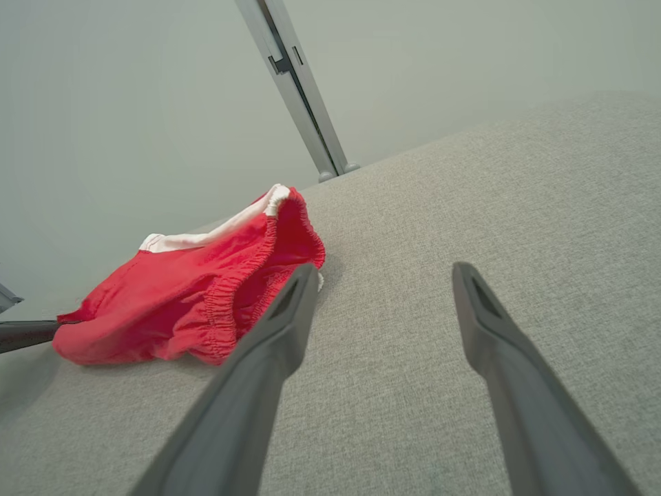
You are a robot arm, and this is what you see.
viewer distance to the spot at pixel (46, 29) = 26.8in.
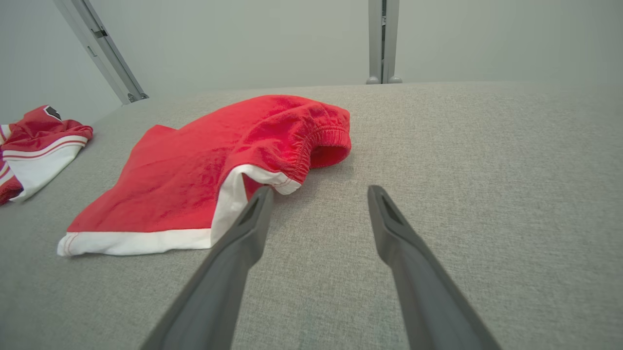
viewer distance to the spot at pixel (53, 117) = 16.3in.
